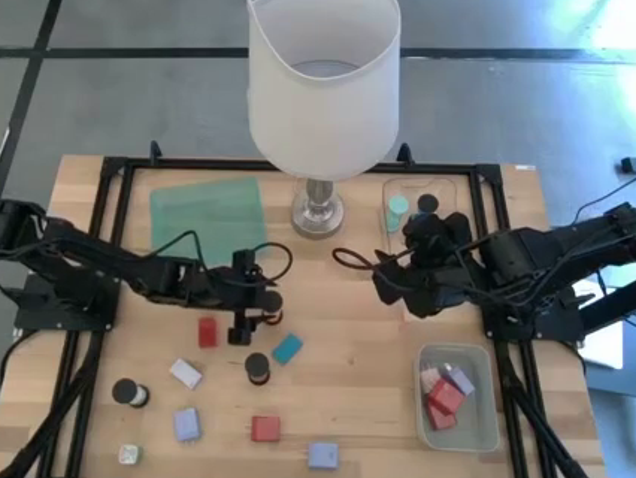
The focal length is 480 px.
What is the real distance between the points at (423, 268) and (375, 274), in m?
0.072
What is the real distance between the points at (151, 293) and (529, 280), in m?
0.565
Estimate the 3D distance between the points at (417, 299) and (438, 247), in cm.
11.0
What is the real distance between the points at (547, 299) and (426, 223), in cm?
36.6
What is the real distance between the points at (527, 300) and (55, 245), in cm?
81.1
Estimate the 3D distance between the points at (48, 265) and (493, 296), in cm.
69.4
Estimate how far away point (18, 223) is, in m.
0.699
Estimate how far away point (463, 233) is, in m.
0.755
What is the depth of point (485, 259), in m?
0.616
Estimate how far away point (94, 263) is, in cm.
72.4
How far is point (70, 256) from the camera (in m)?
0.708
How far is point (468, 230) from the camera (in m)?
0.758
